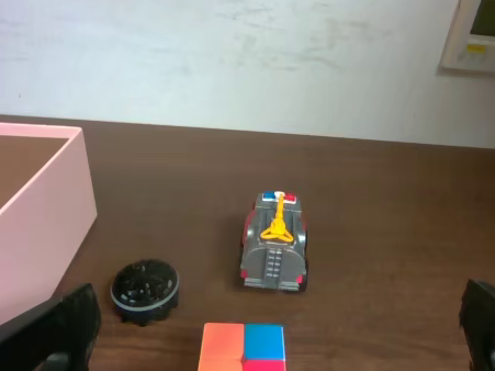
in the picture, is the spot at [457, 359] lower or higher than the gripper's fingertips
lower

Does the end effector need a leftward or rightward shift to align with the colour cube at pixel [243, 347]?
left

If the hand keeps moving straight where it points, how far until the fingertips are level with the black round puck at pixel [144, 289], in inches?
5.5

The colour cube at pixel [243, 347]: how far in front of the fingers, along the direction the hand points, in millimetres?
77

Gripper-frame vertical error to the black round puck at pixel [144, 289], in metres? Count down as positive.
0.126

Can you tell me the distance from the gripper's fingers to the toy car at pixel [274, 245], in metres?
0.170

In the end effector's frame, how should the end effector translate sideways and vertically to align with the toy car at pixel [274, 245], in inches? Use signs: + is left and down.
(-0.1, 3.4)

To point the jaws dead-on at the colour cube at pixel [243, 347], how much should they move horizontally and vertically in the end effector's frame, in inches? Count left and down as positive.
(0.7, 4.4)

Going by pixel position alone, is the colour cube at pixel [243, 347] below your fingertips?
yes

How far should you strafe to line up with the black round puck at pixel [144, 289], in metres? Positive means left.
0.099

